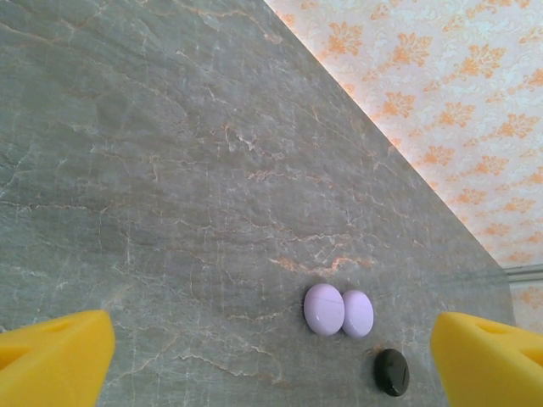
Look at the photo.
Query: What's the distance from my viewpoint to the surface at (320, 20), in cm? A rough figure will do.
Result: Around 46 cm
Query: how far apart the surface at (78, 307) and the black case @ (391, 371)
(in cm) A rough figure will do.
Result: Around 32 cm
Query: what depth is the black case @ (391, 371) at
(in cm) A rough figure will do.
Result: Around 36 cm
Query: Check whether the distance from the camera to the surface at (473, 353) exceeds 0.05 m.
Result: Yes
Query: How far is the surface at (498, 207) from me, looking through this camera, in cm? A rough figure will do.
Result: Around 69 cm
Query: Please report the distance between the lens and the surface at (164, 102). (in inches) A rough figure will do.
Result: Around 11 in
